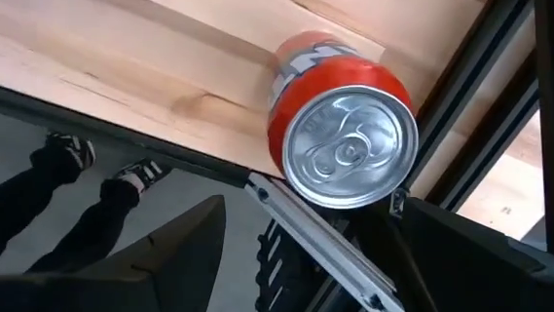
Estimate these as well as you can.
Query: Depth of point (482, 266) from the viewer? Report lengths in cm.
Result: 6.8
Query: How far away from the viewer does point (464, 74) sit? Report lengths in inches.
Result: 8.5
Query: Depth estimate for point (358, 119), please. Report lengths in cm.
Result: 11.7
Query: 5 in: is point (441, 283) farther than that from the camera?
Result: no
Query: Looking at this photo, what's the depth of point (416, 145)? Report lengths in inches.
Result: 5.0
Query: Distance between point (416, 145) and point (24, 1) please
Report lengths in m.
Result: 0.246
